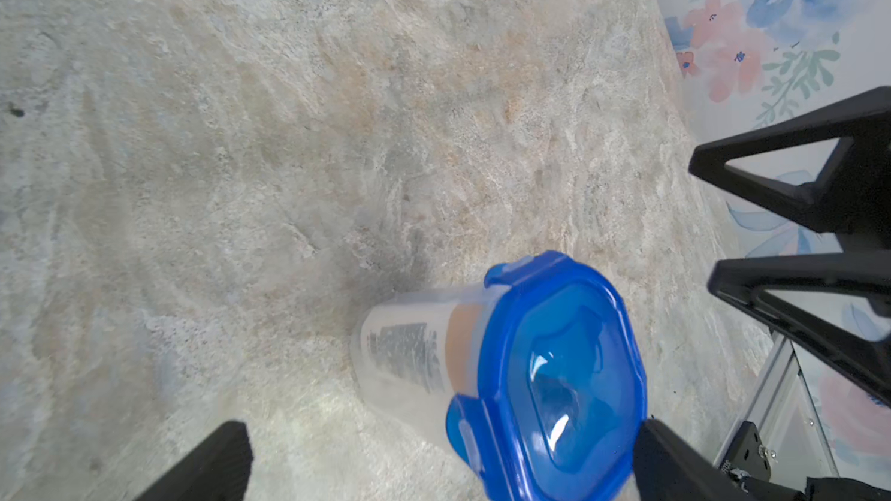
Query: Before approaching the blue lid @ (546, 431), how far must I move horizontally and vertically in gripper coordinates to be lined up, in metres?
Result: Right 0.036 m / down 0.042 m.
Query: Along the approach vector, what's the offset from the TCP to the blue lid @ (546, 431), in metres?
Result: 0.030 m.
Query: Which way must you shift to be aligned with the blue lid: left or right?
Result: Right.
